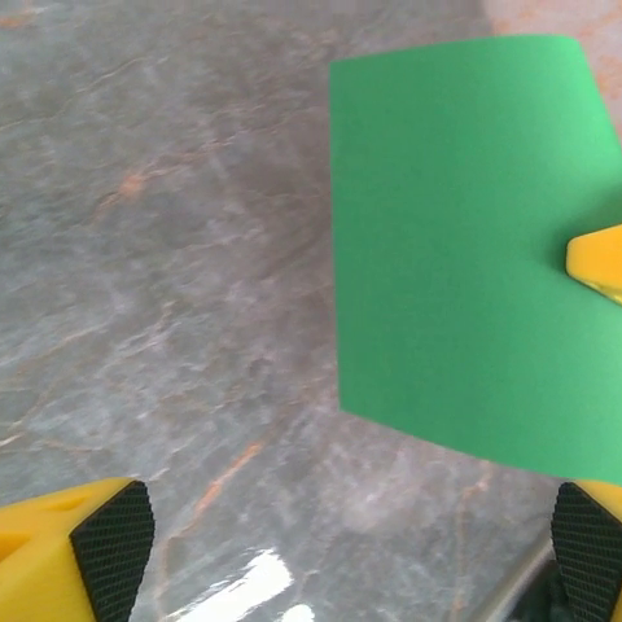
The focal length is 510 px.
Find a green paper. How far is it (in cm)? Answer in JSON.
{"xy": [476, 152], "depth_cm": 21.2}
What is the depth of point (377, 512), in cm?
35.4
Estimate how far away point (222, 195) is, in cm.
33.0
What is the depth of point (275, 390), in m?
0.32
